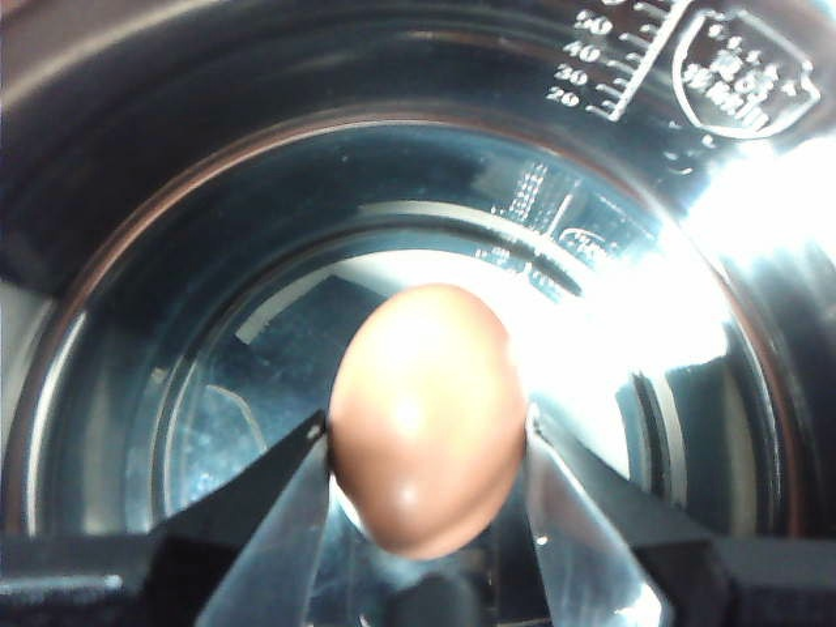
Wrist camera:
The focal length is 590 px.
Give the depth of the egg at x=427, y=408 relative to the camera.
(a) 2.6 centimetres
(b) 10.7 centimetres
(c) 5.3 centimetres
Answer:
(b) 10.7 centimetres
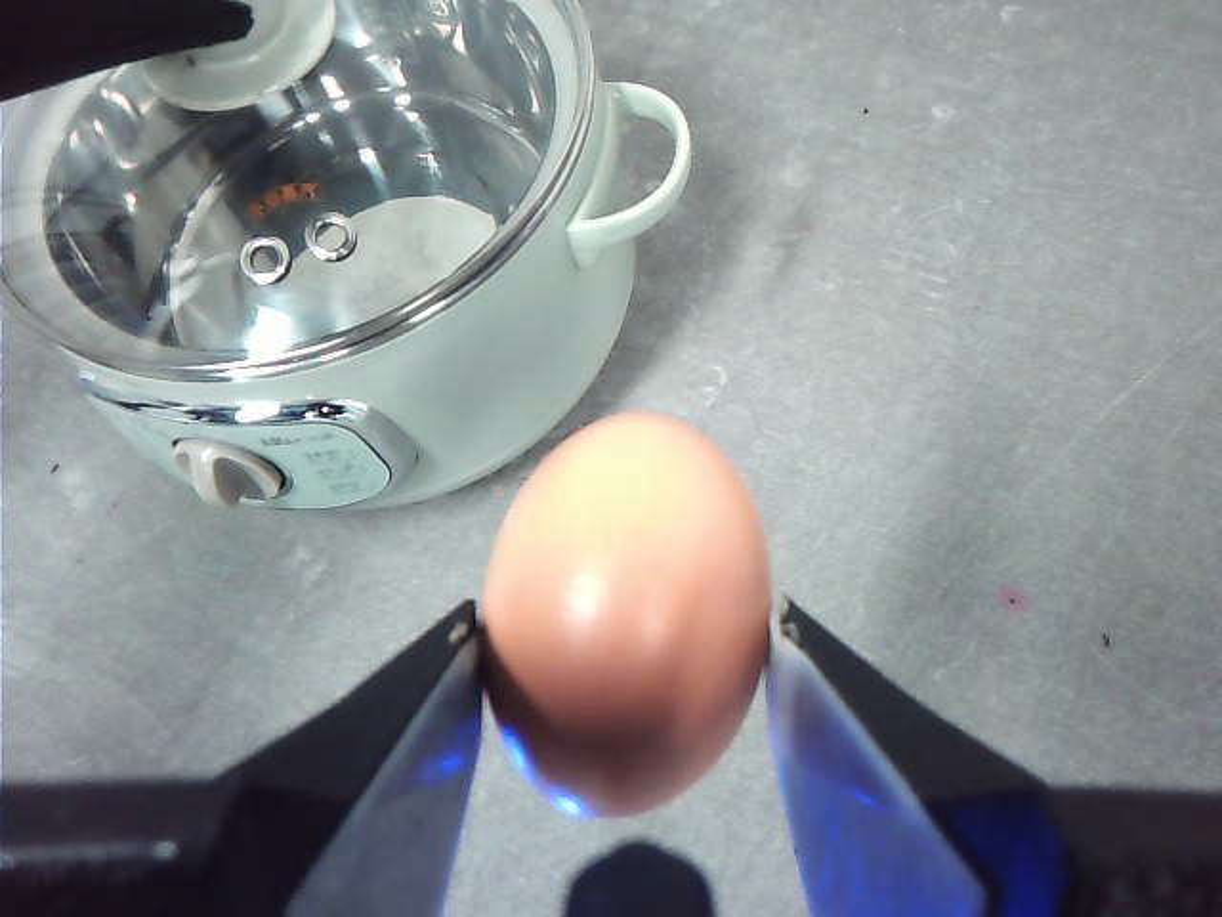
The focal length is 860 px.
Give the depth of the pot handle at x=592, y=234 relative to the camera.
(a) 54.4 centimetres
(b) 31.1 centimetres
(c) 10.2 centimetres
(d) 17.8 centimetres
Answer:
(b) 31.1 centimetres
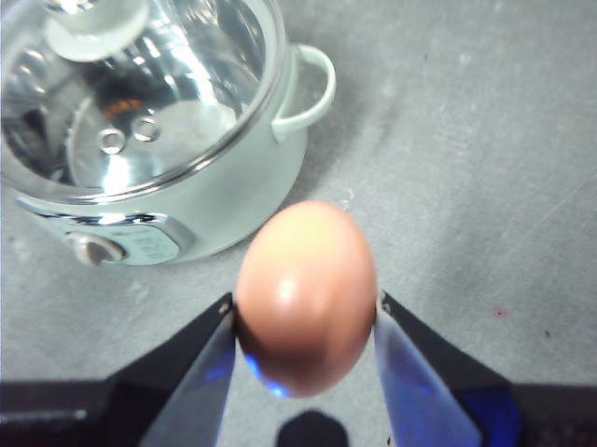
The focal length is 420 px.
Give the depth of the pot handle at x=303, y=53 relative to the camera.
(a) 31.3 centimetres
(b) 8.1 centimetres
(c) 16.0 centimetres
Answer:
(a) 31.3 centimetres
